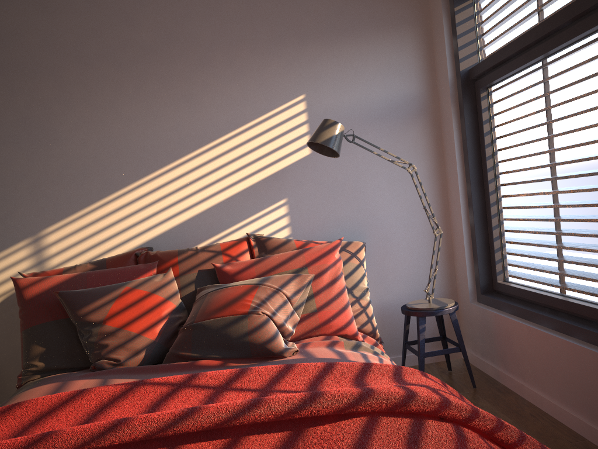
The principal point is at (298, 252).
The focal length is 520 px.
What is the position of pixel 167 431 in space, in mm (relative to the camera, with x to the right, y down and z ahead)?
(-344, 467, 1357)

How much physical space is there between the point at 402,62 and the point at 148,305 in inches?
86.9

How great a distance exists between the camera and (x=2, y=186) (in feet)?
10.4

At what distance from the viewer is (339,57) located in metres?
3.32

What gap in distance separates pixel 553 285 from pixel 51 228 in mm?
2923

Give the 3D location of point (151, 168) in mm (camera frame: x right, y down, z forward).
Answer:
(-925, -528, 3244)

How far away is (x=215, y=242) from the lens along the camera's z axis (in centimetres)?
332

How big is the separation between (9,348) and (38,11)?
81.2 inches

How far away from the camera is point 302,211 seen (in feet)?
11.0

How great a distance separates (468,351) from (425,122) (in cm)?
154

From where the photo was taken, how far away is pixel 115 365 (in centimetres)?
234

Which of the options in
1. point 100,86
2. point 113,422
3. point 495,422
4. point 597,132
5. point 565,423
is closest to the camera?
point 113,422

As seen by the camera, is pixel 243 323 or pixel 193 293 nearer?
pixel 243 323

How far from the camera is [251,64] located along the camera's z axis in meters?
3.26

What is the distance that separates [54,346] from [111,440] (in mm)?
1365

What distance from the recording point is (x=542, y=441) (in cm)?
228

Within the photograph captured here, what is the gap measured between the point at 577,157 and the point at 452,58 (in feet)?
3.88

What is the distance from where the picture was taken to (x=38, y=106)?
315 cm

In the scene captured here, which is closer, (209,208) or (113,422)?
(113,422)

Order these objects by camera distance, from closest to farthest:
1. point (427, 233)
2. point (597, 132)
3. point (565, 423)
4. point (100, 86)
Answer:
point (597, 132), point (565, 423), point (100, 86), point (427, 233)

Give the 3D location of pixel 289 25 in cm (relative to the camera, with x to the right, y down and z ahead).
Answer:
(-6, -144, 327)

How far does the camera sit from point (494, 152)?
312cm

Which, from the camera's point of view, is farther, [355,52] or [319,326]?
[355,52]
